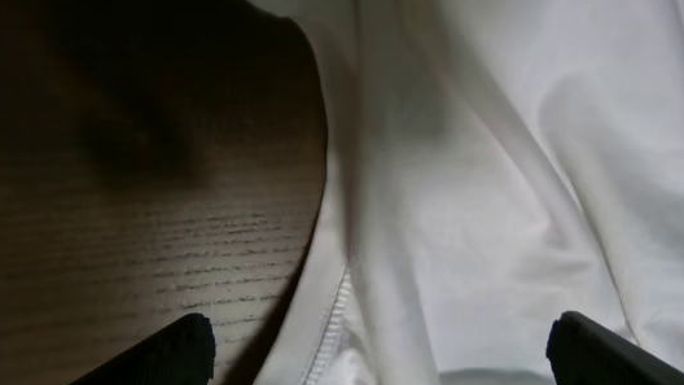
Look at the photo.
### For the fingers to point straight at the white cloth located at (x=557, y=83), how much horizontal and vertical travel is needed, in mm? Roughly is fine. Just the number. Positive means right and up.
[71, 35]

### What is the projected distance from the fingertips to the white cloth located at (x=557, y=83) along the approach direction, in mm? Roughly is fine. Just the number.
100

